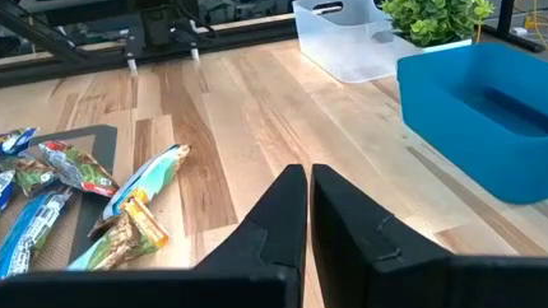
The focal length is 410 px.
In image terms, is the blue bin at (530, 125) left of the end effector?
Nope
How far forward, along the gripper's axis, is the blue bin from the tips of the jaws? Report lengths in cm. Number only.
28.7
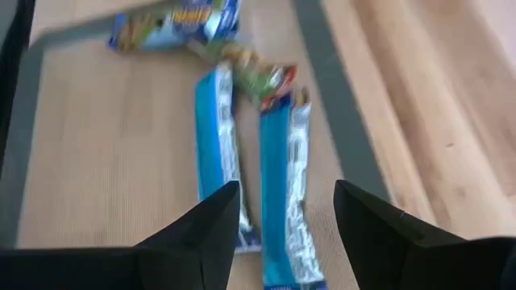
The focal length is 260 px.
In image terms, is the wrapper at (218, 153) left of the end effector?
Yep
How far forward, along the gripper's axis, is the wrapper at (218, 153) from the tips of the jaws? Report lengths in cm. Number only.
6.1
